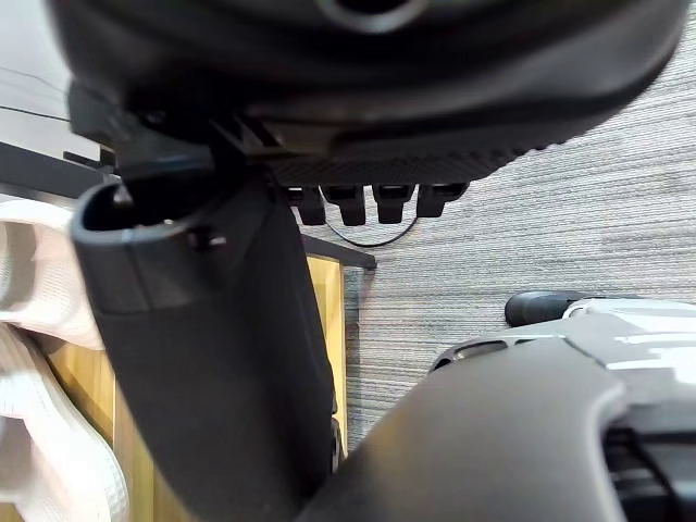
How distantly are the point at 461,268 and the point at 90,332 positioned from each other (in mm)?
490

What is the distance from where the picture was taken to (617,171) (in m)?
0.461

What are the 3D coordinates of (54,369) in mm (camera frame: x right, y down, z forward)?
(-247, 85, 263)

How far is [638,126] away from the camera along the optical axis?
17.84 inches

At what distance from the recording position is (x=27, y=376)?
247 millimetres

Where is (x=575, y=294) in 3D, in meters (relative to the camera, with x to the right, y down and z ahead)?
(0.318, 0.042, 0.470)

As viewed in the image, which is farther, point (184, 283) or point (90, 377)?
point (90, 377)

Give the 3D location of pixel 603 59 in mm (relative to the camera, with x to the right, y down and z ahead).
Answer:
(32, -27, 42)

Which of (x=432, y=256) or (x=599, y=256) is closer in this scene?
(x=599, y=256)

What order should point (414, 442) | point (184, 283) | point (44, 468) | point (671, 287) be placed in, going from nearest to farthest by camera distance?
point (184, 283) → point (414, 442) → point (44, 468) → point (671, 287)

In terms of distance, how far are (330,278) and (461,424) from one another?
47.6cm

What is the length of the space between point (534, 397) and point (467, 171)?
5.0 centimetres

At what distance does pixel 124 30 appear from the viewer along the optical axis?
0.038 meters

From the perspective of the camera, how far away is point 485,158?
2.45 inches

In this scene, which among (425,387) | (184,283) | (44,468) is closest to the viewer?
(184,283)

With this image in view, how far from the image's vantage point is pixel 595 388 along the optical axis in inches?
2.53

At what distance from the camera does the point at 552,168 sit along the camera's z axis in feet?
1.633

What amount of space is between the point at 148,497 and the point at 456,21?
33.4 cm

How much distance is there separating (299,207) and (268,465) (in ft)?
0.209

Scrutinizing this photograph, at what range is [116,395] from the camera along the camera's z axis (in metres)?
0.233

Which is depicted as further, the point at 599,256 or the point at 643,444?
the point at 599,256

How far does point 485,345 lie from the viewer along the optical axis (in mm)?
118

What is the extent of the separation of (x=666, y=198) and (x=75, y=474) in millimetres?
678
